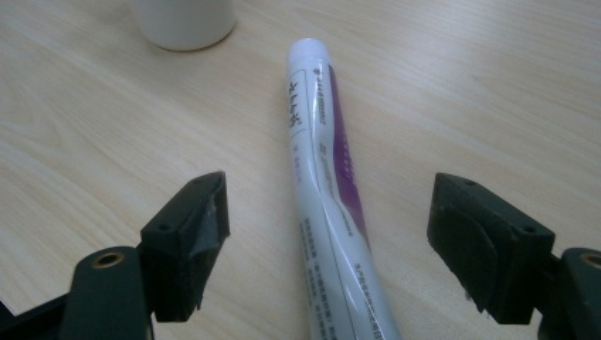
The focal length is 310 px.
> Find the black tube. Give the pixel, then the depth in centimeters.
can't see any black tube
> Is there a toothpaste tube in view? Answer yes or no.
yes
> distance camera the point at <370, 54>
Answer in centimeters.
22.1 cm
